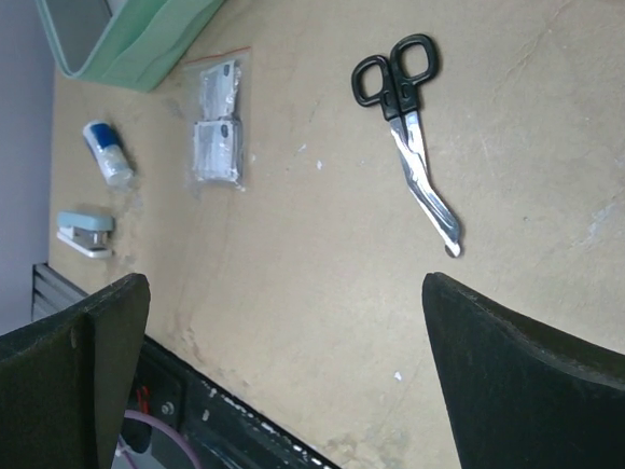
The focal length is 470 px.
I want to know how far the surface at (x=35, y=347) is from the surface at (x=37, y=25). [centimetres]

They're about 70.3 centimetres apart.

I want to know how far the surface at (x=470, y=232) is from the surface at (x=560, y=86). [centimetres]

They're about 9.4 centimetres apart.

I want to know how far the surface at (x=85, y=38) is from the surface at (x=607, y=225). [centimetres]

They're about 48.9 centimetres apart.

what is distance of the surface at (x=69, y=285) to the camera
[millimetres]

I'd estimate 645 millimetres.

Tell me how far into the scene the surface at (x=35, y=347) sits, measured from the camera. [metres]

Depth: 0.084 metres.

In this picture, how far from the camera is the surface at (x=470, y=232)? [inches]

It's about 11.6 inches away.

